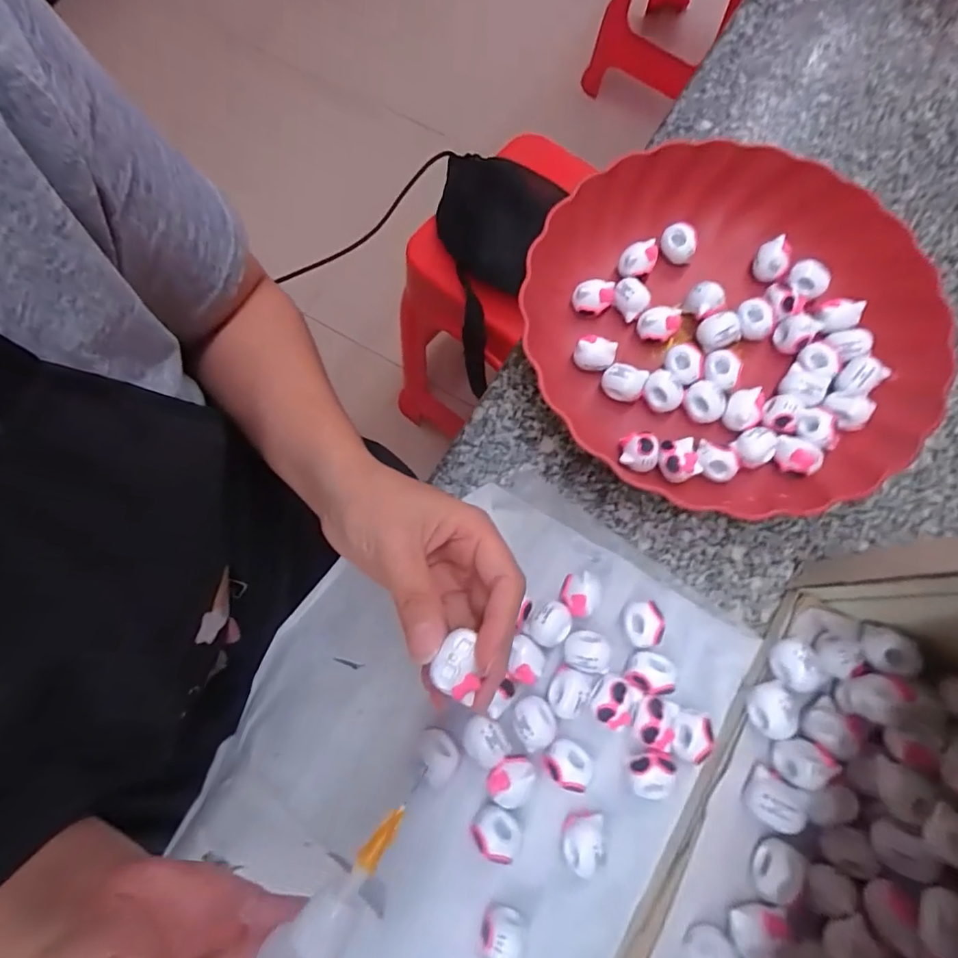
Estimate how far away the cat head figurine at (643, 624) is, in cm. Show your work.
Edge pixels: (643, 601), (643, 649)
True span: about 2.7 cm
Span in pixels = 649 - 601 = 48 px
Focal length: about 510 px
Distance = focal length * true span / span in pixels = 510 * 2.7 / 48 = 28.7 cm
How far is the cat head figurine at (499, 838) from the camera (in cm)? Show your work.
Edge pixels: (494, 805), (494, 862)
True span: about 2.9 cm
Span in pixels = 862 - 805 = 57 px
Distance = focal length * true span / span in pixels = 510 * 2.9 / 57 = 25.9 cm
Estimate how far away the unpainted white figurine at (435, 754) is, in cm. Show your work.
Edge pixels: (436, 728), (436, 788)
True span: about 3.2 cm
Span in pixels = 788 - 728 = 60 px
Distance = focal length * true span / span in pixels = 510 * 3.2 / 60 = 27.2 cm
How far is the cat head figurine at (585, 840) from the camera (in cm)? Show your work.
Edge pixels: (584, 811), (584, 879)
True span: about 3.4 cm
Span in pixels = 879 - 811 = 68 px
Distance = focal length * true span / span in pixels = 510 * 3.4 / 68 = 25.5 cm
